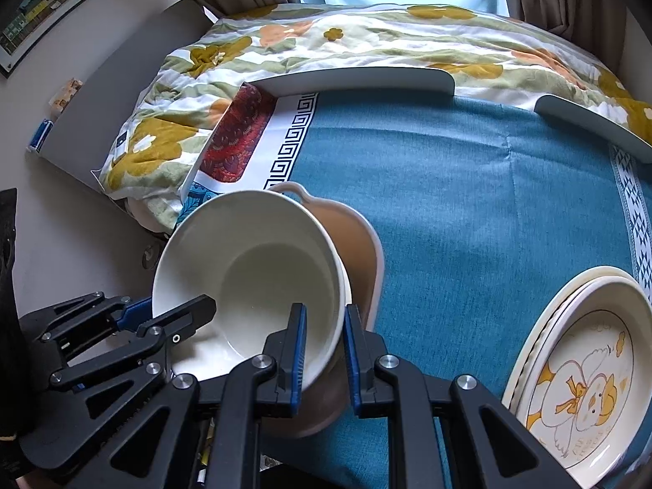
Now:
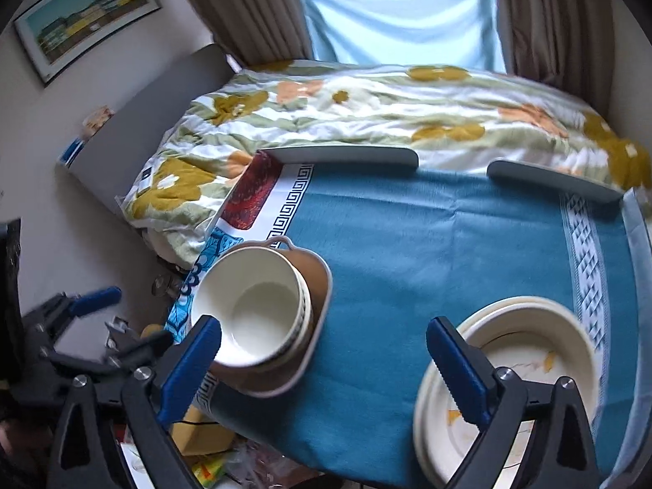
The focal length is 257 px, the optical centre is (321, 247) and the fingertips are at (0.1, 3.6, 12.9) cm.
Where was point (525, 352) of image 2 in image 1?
[602, 333]
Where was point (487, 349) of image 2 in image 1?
[571, 332]
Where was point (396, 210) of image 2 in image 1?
[436, 146]
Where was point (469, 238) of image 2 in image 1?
[530, 186]
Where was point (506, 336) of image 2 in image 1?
[588, 315]
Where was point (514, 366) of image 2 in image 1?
[593, 351]
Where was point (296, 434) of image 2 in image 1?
[333, 458]
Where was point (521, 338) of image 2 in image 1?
[601, 316]
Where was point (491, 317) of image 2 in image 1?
[588, 292]
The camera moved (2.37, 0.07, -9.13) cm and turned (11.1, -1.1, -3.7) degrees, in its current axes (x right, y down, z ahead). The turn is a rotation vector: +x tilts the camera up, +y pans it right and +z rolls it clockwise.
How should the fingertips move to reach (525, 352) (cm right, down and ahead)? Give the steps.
Same point in image 1: (602, 333)
Lens distortion: too large to triangulate
Estimated depth ≈ 16.3 cm
Right of the camera ≈ 18.5 cm
Down from the camera ≈ 9.5 cm
From the fingertips = (right, down, depth) - fingertips = (18.5, 9.5, 16.3) - (0.1, 3.6, 12.9) = (18.4, 5.9, 3.4) cm
If I closed now, would that point be between the fingertips? no
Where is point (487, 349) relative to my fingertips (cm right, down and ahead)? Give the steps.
Same point in image 1: (571, 332)
Lens distortion: too large to triangulate
Estimated depth ≈ 18.0 cm
Right of the camera ≈ 14.8 cm
Down from the camera ≈ 9.0 cm
From the fingertips = (right, down, depth) - fingertips = (14.8, 9.0, 18.0) - (0.1, 3.6, 12.9) = (14.7, 5.4, 5.1) cm
If I closed now, would that point be between the fingertips? no
